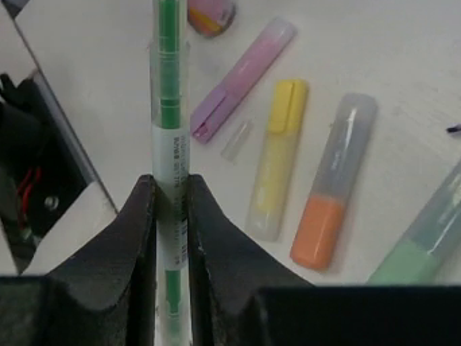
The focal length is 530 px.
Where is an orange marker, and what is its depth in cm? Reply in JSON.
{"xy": [313, 248], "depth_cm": 32.2}
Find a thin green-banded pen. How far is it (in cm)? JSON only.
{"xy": [170, 117], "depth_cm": 13.0}
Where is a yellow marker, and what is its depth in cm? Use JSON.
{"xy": [290, 93], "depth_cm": 37.8}
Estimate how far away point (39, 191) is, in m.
0.516
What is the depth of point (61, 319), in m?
0.037
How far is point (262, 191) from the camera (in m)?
0.366
